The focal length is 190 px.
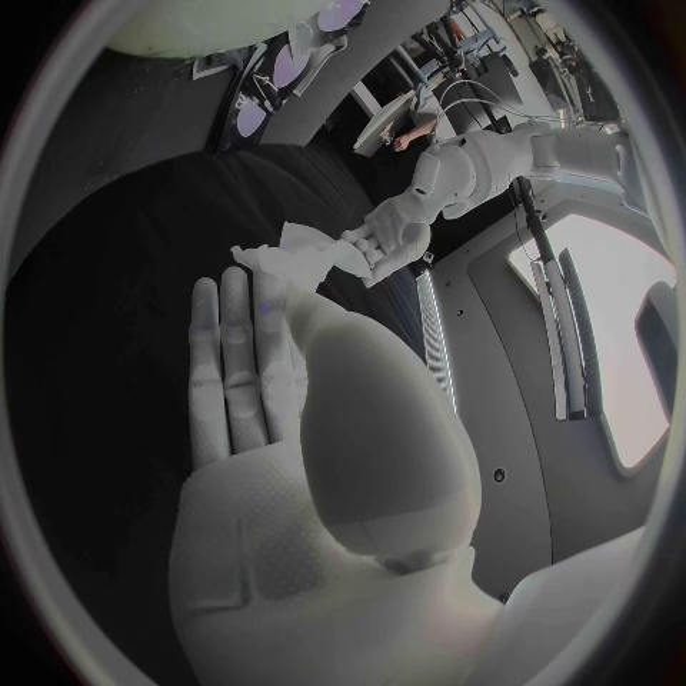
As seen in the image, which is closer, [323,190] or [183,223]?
[183,223]

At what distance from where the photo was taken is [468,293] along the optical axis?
1.93 m

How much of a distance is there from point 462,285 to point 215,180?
2.55 m

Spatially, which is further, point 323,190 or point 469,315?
point 469,315

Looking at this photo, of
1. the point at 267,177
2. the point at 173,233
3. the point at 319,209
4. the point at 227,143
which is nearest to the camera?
the point at 227,143

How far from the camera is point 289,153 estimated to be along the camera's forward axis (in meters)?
1.02

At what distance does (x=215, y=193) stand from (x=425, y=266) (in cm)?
307.6

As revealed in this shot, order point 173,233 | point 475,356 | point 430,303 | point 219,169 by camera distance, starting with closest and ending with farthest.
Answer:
point 173,233 < point 219,169 < point 475,356 < point 430,303

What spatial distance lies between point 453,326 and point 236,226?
6.987ft

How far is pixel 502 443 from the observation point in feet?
3.18

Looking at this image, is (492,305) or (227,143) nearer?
(227,143)

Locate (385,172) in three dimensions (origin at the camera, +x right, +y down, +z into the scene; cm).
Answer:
(62.2, -177.5, 208.8)

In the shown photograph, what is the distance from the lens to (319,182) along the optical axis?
121.8cm

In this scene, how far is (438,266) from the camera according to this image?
2.72 m

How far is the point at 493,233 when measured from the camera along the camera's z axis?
1911 mm

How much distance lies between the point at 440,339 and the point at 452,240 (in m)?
1.45

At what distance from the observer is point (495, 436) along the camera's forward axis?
1.04 meters

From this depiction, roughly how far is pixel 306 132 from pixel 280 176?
1.696 feet

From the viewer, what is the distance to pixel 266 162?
2.610ft

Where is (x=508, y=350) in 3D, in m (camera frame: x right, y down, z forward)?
(1.431, 0.057, 1.236)

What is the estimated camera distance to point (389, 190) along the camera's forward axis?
2.21m

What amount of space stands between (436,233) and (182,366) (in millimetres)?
3126

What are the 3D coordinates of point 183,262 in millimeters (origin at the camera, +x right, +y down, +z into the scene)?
(-404, -169, 393)
